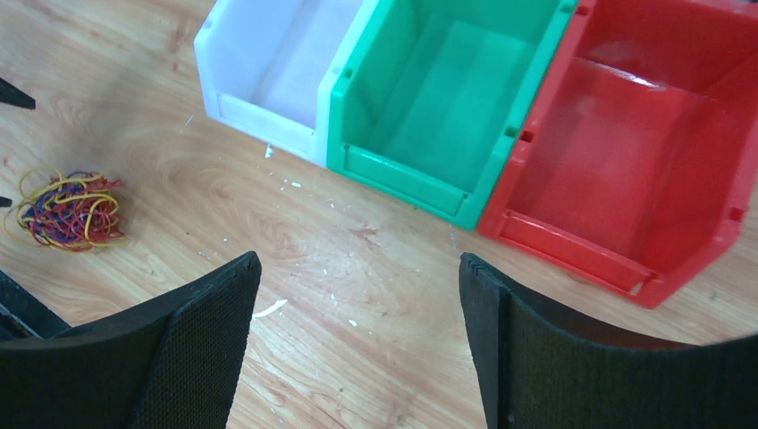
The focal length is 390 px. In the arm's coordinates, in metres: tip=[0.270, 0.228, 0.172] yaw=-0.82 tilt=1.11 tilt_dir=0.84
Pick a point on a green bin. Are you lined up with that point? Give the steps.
Green bin: pixel (398, 179)
Spot straight below the gripper: (403, 285)
Error right in the image ≈ 0.002 m
Error up in the image ≈ 0.072 m
Image right, in the arm's axes = (cos(yaw), sin(yaw)) = (cos(-0.82), sin(-0.82)) = (0.682, -0.731)
Image up, in the arm's axes = (-sin(yaw), cos(yaw)) = (0.731, 0.682)
Move = error right · image right + error up · image up = 0.002 · (0.682, -0.731) + 0.072 · (0.731, 0.682) = (0.054, 0.048) m
New position = tip + move = (0.270, 0.228) + (0.054, 0.048) = (0.324, 0.276) m
Length of the move = √(0.054² + 0.048²) = 0.072 m
Lined up (within 0.02 m)? 0.072 ≥ 0.02, so no
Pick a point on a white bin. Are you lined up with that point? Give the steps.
White bin: pixel (269, 72)
Spot straight below the gripper: (403, 285)
Error right in the image ≈ -0.122 m
Error up in the image ≈ 0.195 m
Image right, in the arm's axes = (cos(yaw), sin(yaw)) = (cos(-0.82), sin(-0.82)) = (0.682, -0.731)
Image up, in the arm's axes = (-sin(yaw), cos(yaw)) = (0.731, 0.682)
Move = error right · image right + error up · image up = -0.122 · (0.682, -0.731) + 0.195 · (0.731, 0.682) = (0.059, 0.222) m
New position = tip + move = (0.270, 0.228) + (0.059, 0.222) = (0.329, 0.450) m
Length of the move = √(0.059² + 0.222²) = 0.230 m
Lined up (within 0.02 m)? 0.230 ≥ 0.02, so no
